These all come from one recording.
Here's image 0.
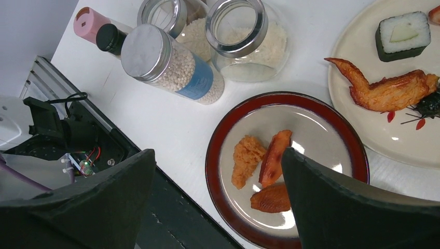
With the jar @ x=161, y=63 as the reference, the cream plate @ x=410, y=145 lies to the right in the picture.
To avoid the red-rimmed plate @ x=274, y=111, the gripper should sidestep left.
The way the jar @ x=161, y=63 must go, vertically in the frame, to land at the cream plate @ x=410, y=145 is down.
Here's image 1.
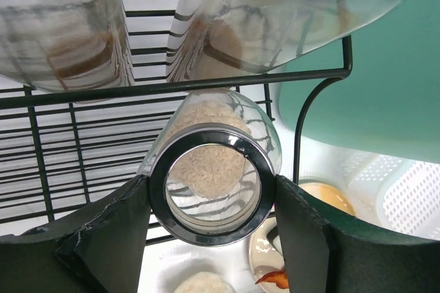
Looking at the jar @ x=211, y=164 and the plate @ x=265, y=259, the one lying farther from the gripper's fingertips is the plate.
